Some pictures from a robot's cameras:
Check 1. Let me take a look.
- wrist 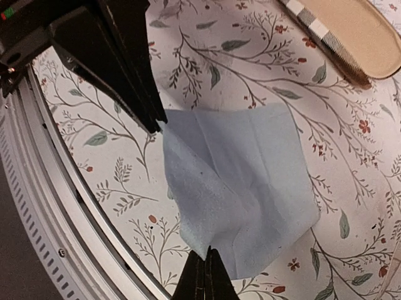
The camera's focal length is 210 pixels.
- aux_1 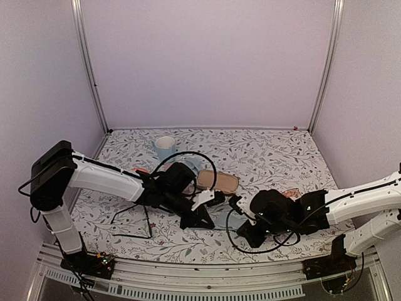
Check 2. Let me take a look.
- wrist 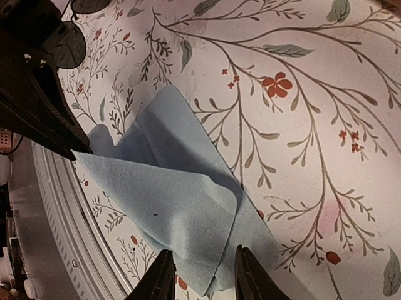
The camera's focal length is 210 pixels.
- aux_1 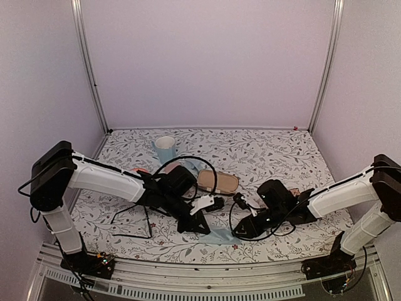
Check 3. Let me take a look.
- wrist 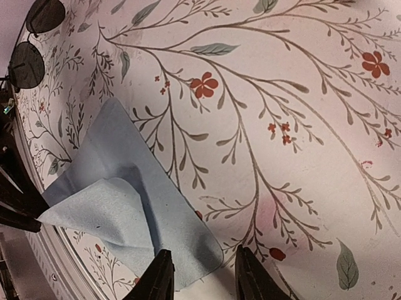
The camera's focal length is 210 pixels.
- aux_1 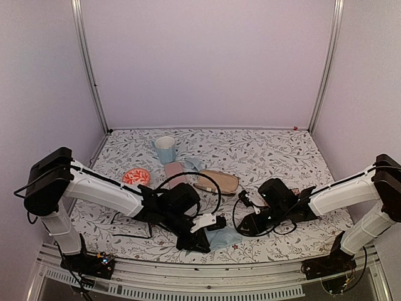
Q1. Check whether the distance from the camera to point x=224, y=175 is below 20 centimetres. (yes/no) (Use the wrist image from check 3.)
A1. yes

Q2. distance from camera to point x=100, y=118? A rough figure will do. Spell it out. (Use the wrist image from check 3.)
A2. fifteen centimetres

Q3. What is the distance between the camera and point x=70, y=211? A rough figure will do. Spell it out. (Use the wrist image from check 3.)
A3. thirteen centimetres

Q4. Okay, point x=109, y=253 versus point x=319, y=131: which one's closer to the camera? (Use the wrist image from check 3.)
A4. point x=319, y=131

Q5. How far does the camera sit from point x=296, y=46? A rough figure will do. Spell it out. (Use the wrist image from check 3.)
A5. nine centimetres

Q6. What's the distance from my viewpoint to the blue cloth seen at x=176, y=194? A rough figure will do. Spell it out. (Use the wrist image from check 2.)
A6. twelve centimetres

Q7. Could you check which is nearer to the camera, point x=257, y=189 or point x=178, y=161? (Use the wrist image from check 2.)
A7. point x=257, y=189

